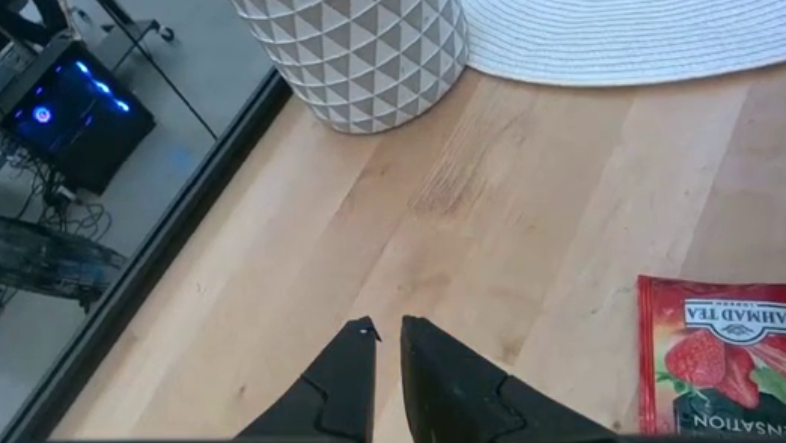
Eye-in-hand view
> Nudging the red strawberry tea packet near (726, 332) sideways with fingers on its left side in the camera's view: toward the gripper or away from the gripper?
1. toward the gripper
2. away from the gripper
2
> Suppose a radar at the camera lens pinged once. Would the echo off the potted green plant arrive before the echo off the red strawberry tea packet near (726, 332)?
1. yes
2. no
2
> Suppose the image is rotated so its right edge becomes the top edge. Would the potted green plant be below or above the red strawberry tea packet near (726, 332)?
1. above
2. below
2
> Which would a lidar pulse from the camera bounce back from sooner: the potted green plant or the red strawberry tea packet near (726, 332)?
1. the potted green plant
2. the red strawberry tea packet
2
